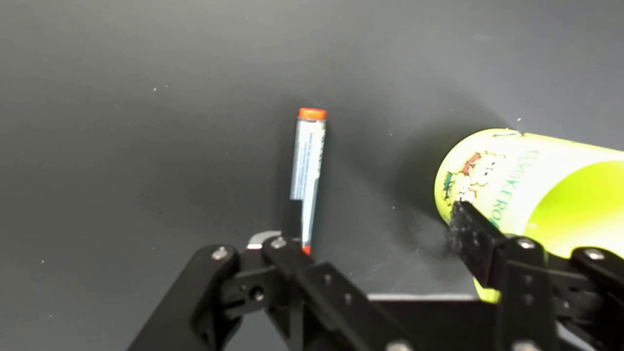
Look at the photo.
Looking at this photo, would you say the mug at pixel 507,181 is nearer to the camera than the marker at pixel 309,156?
yes
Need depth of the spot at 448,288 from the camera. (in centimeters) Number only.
28.9
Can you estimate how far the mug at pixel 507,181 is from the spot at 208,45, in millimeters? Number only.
189
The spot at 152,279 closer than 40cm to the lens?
yes
